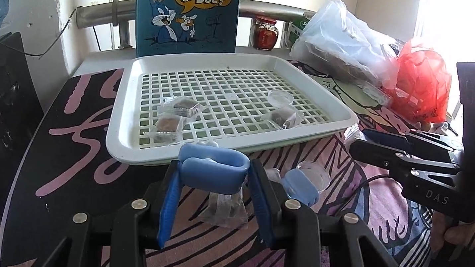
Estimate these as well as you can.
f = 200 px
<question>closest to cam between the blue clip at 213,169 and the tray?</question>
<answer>The blue clip</answer>
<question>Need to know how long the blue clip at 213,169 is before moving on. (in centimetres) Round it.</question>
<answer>Approximately 4 cm</answer>
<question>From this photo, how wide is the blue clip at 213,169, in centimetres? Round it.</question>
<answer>Approximately 3 cm</answer>
